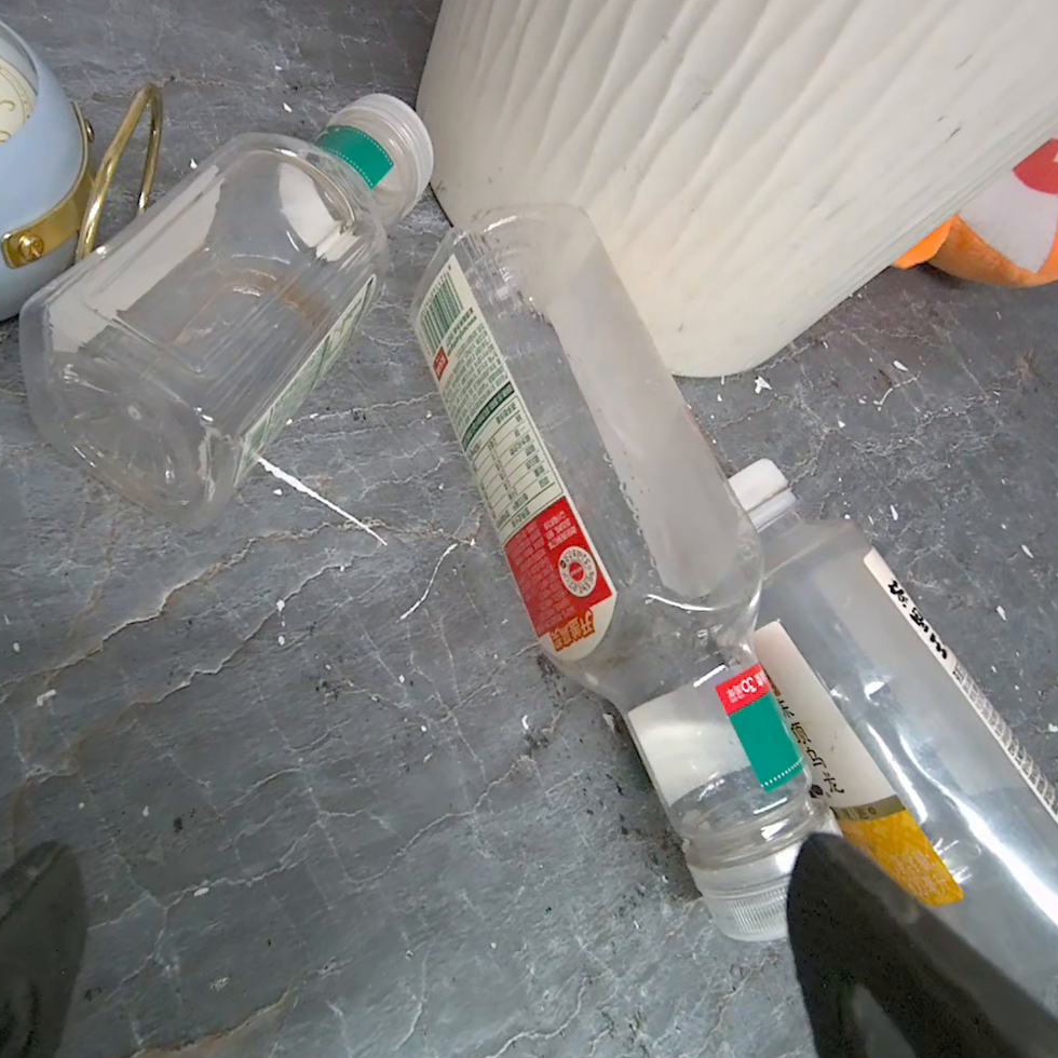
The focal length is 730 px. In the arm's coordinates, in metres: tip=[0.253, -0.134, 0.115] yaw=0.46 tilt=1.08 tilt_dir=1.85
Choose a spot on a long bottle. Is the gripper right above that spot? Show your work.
Long bottle: pixel (624, 526)
Going straight down, the gripper lands at: (294, 941)
Error right in the picture ~ 0.069 m
Error up in the picture ~ 0.087 m
Picture right, in the arm's axes = (cos(yaw), sin(yaw)) = (cos(0.46), sin(0.46)) = (0.896, 0.444)
Picture up, in the arm's axes = (-sin(yaw), cos(yaw)) = (-0.444, 0.896)
Move = error right * picture right + error up * picture up = 0.069 * (0.896, 0.444) + 0.087 * (-0.444, 0.896) = (0.023, 0.109) m
New position = tip + move = (0.253, -0.134) + (0.023, 0.109) = (0.276, -0.025) m
Length of the move = sqrt(0.023**2 + 0.109**2) = 0.111 m
Lined up (within 0.02 m)? 0.111 >= 0.02, so no
